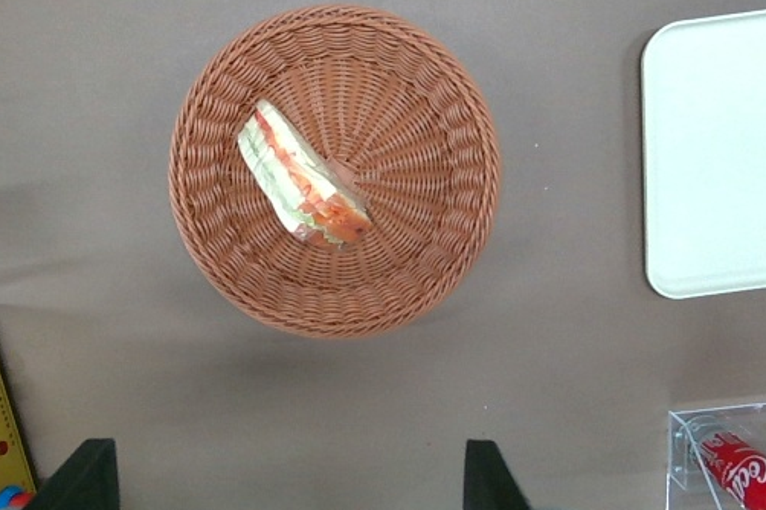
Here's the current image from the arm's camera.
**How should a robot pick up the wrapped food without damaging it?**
Grip it gently across its narrow width and avoid squeezing hard, since it looks soft.

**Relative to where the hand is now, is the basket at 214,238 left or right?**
Left.

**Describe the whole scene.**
A round brown wicker basket with a wrapped sandwich in it sits on a grey surface. A pale tray is at the right edge, and a clear container with a red Coca-Cola bottle is in the bottom right corner. Part of a yellow object shows at the lower left, and two dark gripper fingers reach in from the bottom.

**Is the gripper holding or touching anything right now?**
No, the gripper's fingers are open and nothing can be seen between them.

